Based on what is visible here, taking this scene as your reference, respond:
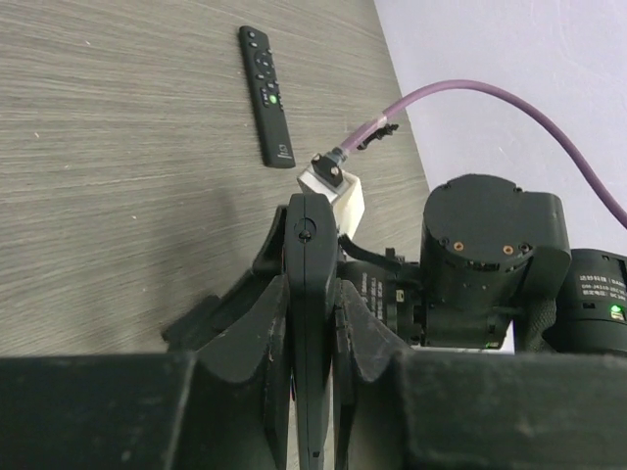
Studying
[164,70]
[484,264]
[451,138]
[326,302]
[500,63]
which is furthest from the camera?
[451,138]

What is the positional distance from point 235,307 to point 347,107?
422 mm

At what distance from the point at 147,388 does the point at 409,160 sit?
73.9 cm

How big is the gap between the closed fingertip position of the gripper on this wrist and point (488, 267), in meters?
0.095

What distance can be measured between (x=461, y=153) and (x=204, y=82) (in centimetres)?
51.2

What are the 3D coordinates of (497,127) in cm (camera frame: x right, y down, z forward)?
(31.3, -18.3, 71.5)

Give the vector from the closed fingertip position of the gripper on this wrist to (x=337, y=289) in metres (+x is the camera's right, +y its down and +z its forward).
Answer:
(0.009, -0.002, -0.022)

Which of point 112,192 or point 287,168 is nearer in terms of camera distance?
point 112,192

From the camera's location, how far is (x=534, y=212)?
20.2 cm

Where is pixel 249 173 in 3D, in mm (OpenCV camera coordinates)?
(-62, -60, 414)

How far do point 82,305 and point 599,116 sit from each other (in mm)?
726

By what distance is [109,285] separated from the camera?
283mm

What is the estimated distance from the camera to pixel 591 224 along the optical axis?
0.666 m

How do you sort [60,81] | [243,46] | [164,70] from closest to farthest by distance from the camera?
[60,81] < [164,70] < [243,46]

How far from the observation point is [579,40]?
0.632 metres

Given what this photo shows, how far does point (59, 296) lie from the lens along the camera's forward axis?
0.847ft

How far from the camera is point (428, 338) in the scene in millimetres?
258

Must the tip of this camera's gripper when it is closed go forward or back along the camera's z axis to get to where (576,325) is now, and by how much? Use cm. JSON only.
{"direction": "forward", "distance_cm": 7.2}

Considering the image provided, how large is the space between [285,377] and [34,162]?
245 millimetres

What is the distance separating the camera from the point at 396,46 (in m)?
0.783

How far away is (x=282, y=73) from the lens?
0.495m

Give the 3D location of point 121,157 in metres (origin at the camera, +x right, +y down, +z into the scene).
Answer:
(-0.141, -0.057, 0.312)

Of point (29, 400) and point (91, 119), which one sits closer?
point (29, 400)

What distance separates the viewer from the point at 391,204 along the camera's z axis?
2.103ft

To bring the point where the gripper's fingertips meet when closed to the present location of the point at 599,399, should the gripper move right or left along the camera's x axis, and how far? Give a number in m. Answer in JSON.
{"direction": "right", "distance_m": 0.024}

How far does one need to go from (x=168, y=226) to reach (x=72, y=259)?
0.250ft

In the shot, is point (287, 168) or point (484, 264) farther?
point (287, 168)
